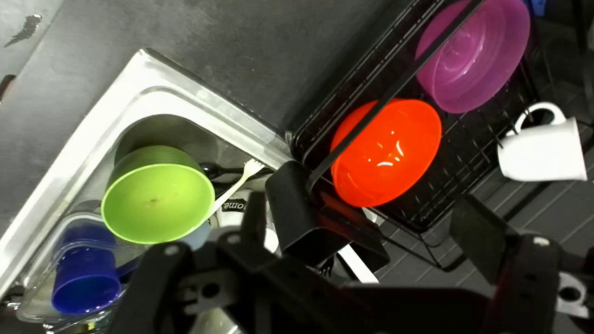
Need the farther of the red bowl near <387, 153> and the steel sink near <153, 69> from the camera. red bowl
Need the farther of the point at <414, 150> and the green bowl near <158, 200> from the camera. green bowl near <158, 200>
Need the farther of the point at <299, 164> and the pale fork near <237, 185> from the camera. pale fork near <237, 185>
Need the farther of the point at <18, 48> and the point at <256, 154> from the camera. point at <256, 154>
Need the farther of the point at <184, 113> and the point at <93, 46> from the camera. point at <184, 113>
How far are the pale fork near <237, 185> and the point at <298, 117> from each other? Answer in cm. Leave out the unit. 24.7
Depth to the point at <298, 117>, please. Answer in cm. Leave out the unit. 39.4
